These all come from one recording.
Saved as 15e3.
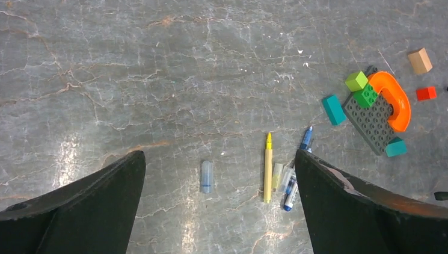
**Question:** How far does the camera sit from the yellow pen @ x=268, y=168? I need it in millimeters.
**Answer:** 391 millimetres

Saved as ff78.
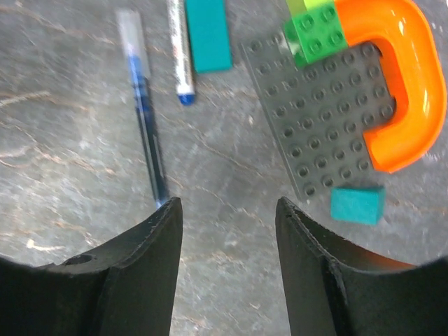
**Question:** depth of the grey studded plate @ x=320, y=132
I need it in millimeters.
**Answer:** 224 millimetres

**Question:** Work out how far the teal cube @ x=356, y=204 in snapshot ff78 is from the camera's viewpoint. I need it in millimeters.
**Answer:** 230 millimetres

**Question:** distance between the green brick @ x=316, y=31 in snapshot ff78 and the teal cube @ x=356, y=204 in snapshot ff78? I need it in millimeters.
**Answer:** 129 millimetres

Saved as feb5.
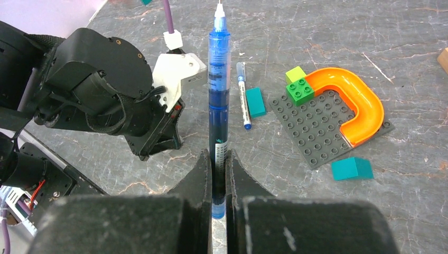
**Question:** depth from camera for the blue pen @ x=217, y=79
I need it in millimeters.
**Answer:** 101 millimetres

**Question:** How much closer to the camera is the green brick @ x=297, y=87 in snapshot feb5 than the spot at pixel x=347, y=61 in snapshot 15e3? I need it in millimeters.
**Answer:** 141 millimetres

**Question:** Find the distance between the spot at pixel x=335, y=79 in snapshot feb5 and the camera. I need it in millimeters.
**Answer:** 344 millimetres

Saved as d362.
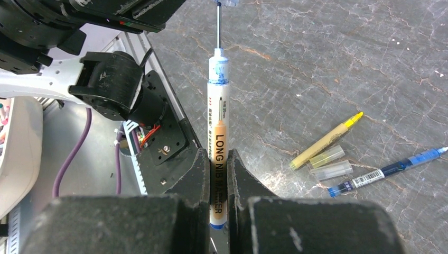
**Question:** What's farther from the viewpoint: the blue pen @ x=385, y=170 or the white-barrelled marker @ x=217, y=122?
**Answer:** the blue pen

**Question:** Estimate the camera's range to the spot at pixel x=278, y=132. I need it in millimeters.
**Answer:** 311 millimetres

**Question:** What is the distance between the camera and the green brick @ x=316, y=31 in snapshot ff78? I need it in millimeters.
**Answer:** 195 millimetres

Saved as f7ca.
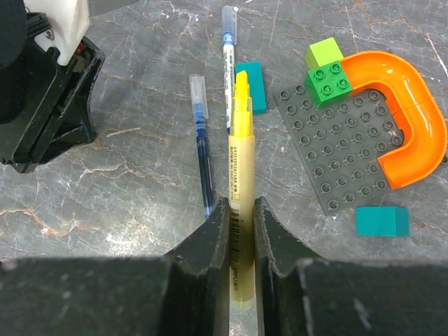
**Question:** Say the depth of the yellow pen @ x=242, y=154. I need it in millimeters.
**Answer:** 122 millimetres

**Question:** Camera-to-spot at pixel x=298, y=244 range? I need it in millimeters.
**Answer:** 88 millimetres

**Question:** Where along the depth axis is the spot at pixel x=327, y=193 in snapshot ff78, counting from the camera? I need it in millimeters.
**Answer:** 242 millimetres

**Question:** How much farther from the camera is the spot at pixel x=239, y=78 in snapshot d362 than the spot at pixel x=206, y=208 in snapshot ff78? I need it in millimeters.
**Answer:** 141 millimetres

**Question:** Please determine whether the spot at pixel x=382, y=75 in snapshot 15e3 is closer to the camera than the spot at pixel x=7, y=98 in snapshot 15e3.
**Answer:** no

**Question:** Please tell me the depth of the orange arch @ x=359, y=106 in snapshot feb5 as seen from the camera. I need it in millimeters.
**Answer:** 317 millimetres

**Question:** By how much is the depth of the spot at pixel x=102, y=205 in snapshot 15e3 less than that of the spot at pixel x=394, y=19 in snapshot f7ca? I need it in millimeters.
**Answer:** 207 millimetres

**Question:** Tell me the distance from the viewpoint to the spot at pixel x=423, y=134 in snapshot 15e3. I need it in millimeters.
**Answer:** 574 millimetres

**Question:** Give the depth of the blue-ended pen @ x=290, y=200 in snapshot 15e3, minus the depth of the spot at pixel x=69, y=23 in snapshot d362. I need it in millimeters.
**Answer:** 228 millimetres

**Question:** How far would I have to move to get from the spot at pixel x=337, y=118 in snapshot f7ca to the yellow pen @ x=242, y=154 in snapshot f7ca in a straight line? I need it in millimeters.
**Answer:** 190 millimetres

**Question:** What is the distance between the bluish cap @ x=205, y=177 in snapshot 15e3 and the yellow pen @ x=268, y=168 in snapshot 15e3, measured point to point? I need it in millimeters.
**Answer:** 98 millimetres

